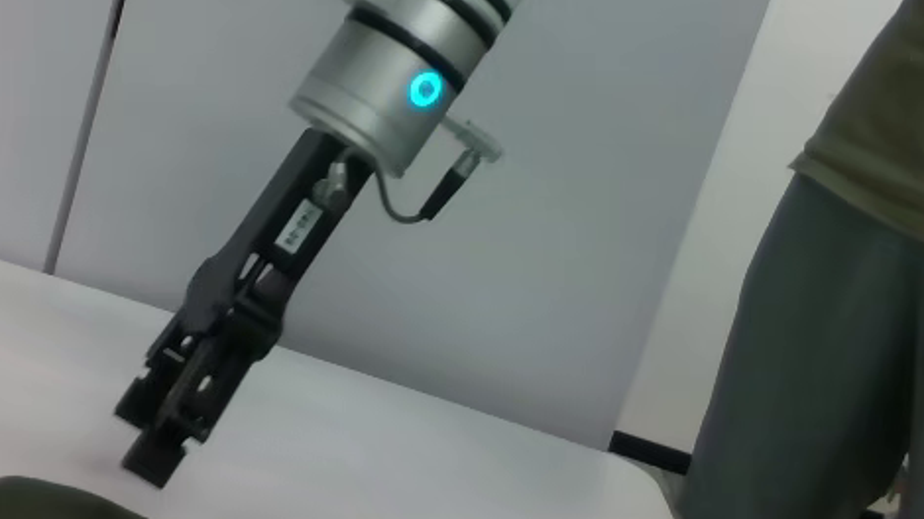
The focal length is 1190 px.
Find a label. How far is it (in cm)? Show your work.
Pixel: (307, 215)
Edge pixels: (283, 250), (314, 205)
Span in pixels = √((314 - 283)² + (250 - 205)²) = 55 px
True span ≈ 2.1 cm
Distance from the camera = focal length · true span / span in pixels = 1190 · 2.1 / 55 = 45.4 cm
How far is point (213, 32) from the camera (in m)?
0.76
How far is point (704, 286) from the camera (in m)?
2.30
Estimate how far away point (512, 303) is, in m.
0.78
